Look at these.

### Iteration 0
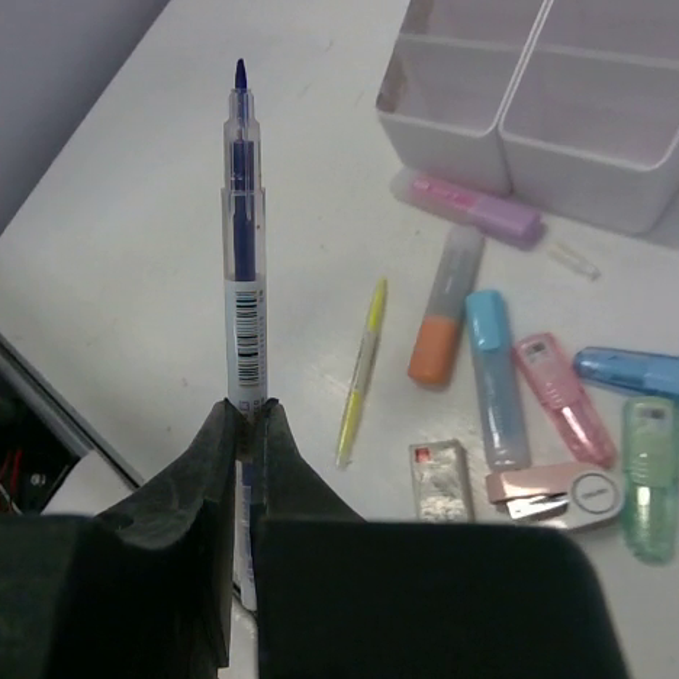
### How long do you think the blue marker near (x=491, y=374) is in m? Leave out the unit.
0.113

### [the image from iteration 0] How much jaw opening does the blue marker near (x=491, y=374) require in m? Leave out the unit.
0.024


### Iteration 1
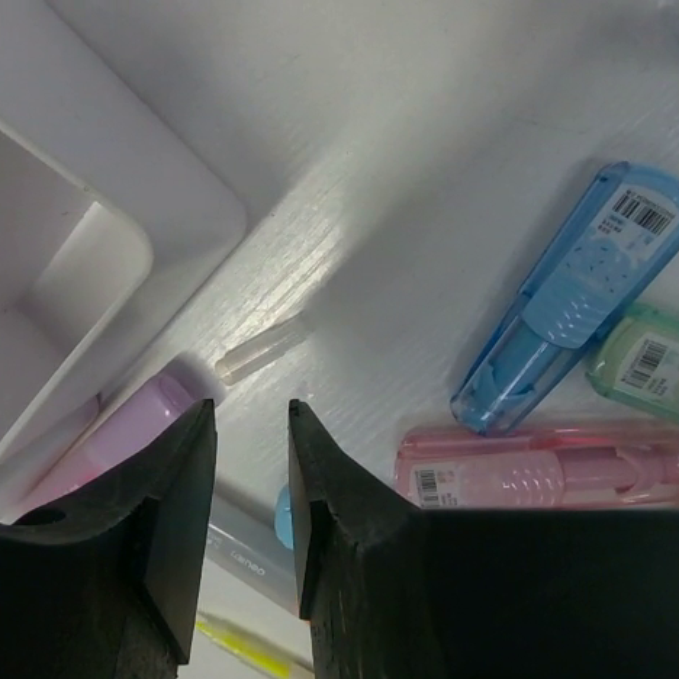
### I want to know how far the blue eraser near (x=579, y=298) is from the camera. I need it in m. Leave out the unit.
0.149

